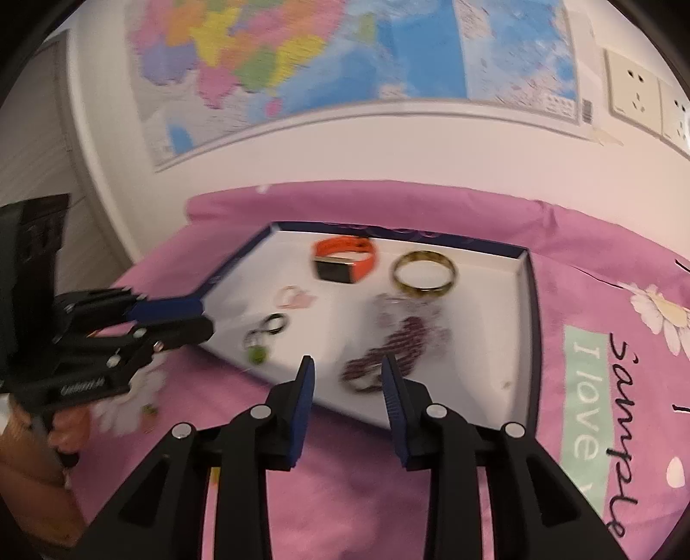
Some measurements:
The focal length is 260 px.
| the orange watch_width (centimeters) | 6 |
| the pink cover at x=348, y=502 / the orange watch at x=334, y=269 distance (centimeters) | 19 |
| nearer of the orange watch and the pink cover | pink cover |
